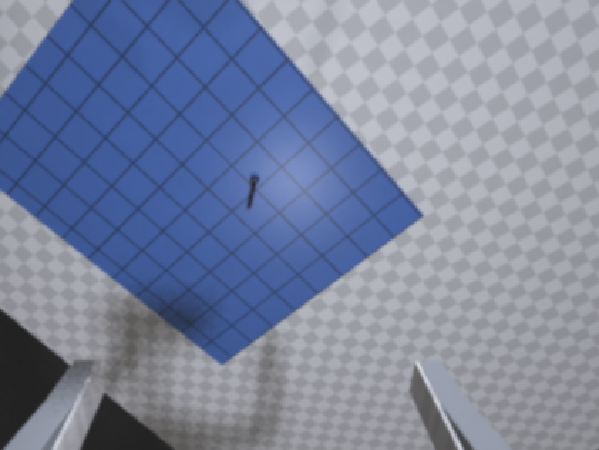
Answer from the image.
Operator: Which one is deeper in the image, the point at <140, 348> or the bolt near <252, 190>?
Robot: The point at <140, 348> is the farther one.
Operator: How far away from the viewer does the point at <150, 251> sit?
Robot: Depth: 37.1 centimeters.
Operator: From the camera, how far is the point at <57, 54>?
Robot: 29.6 centimeters, roughly.
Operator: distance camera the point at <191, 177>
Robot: I'd say 34.6 centimeters.
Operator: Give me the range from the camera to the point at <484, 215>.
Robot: Somewhere near 38.7 centimeters.
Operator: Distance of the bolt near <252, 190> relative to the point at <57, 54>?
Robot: 18.2 centimeters
